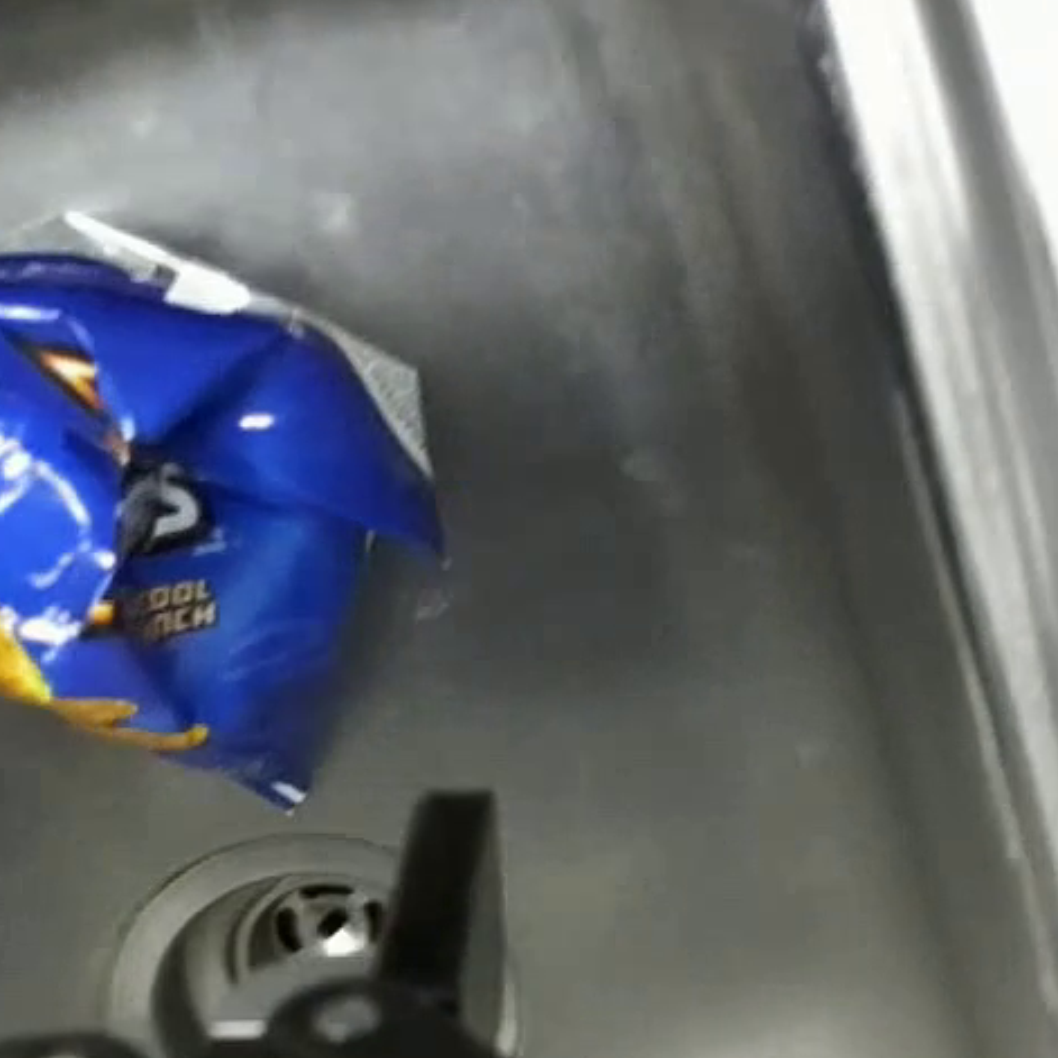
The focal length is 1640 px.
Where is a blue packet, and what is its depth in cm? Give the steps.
Pixel: (102, 535)
Endpoints: (32, 704), (217, 272)
Apparent span = sqrt((217 - 32)^2 + (704 - 272)^2) = 470 px
Real span ≈ 9.5 cm
Distance = focal length * real span / apparent span = 1640 * 9.5 / 470 = 33.1 cm
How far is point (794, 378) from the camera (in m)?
0.39
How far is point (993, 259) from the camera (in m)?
0.26
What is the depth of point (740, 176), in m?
0.37
